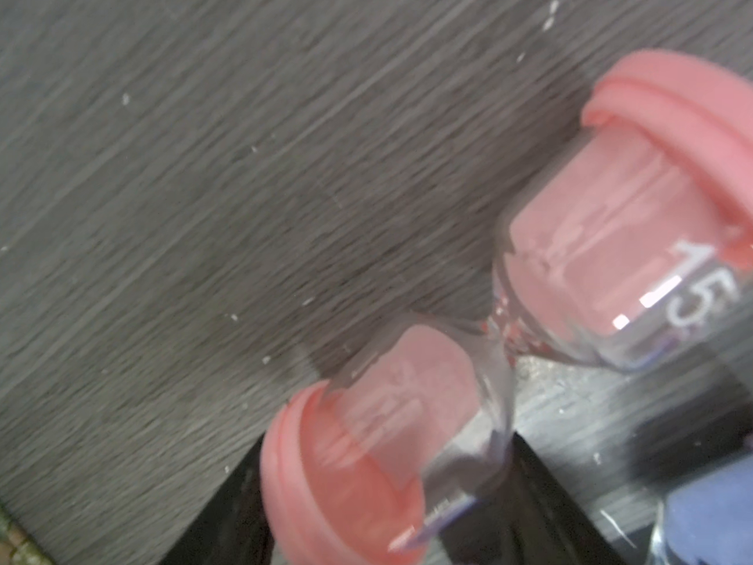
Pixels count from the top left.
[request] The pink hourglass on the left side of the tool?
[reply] no
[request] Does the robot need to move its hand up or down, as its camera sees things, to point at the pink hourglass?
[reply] up
